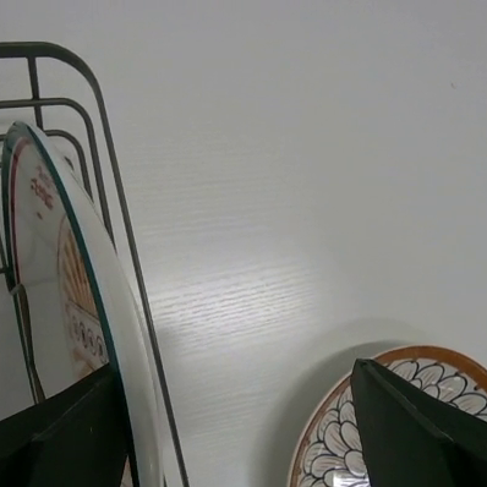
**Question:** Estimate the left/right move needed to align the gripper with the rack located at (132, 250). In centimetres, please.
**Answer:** Left: 7.3 centimetres

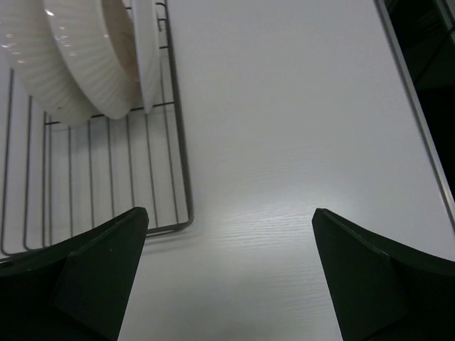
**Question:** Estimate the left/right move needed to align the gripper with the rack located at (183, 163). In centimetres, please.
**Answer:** Left: 6.9 centimetres

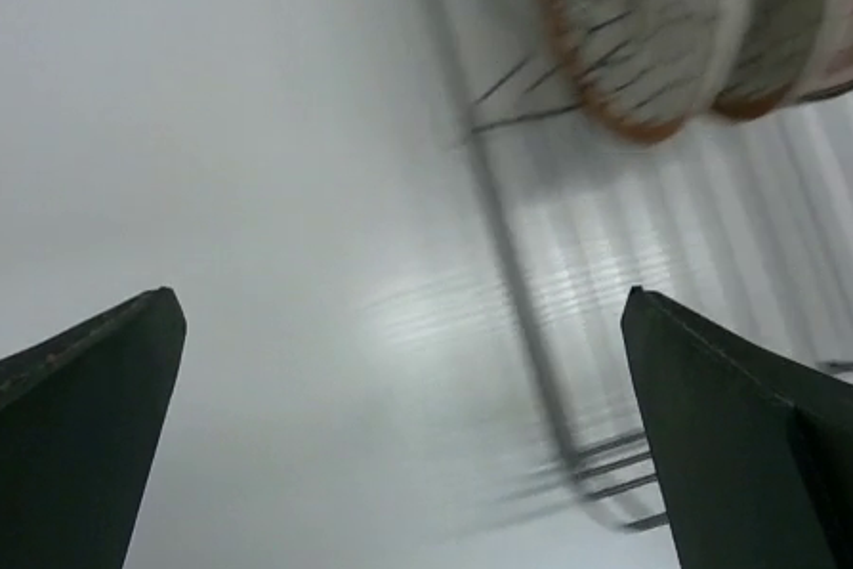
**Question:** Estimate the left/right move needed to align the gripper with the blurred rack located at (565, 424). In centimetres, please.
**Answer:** Right: 8.5 centimetres

